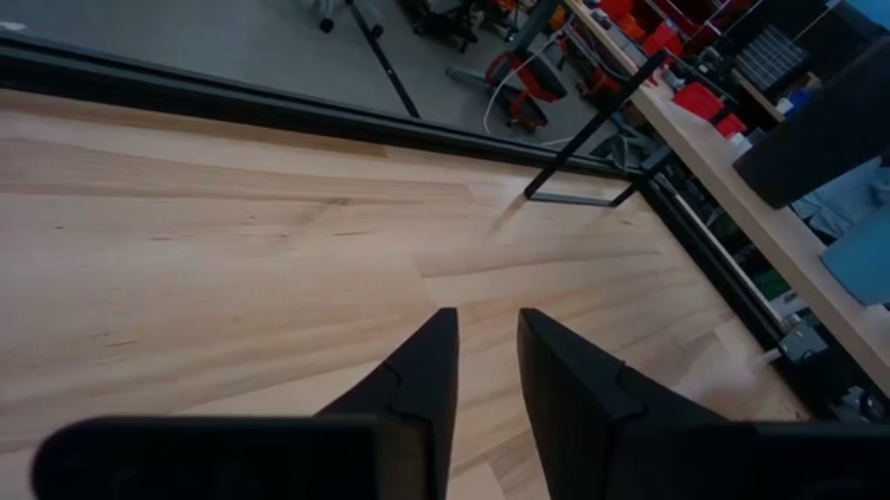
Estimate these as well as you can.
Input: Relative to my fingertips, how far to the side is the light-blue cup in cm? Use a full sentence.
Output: The side-to-side move that centers the gripper on the light-blue cup is 31.3 cm to the right.
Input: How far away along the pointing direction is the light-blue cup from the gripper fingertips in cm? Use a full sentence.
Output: Along the tool axis, the light-blue cup sits beyond the tool tip by 23.5 cm.
